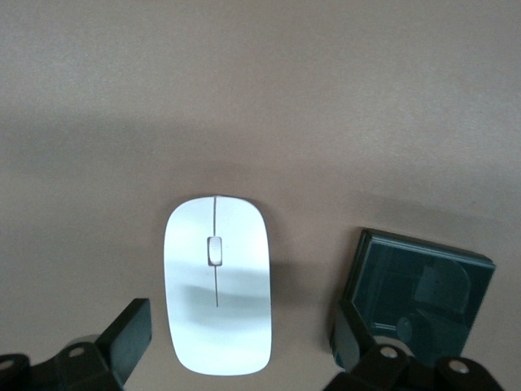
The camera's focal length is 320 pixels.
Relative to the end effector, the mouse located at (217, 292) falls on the left.
